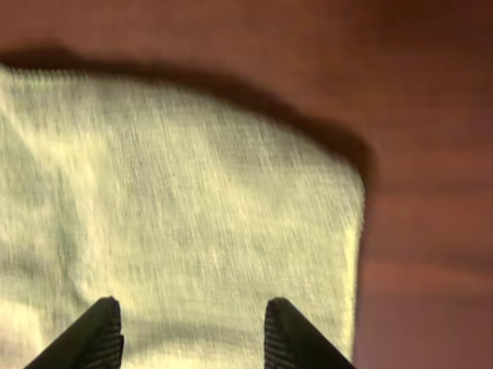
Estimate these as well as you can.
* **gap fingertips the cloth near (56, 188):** 13.8 centimeters
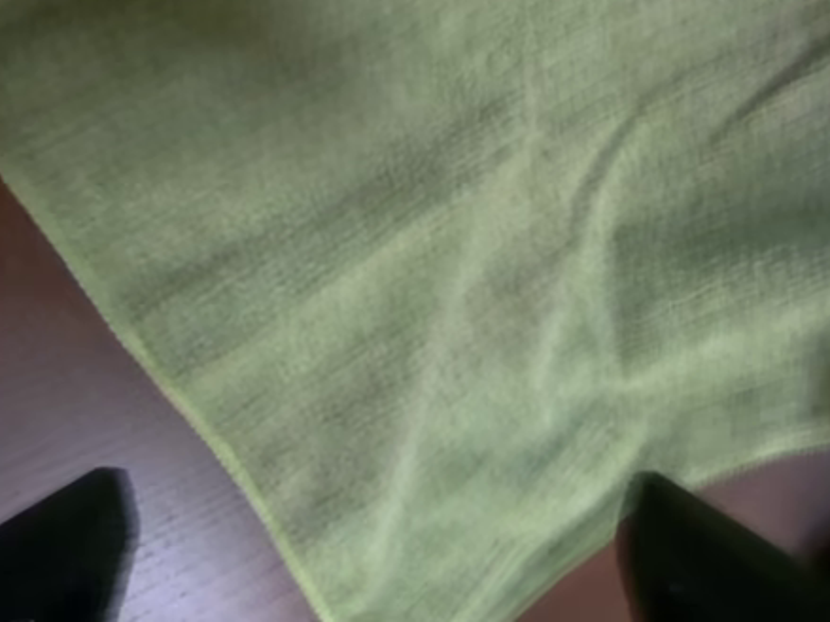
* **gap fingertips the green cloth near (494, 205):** 15.7 centimeters
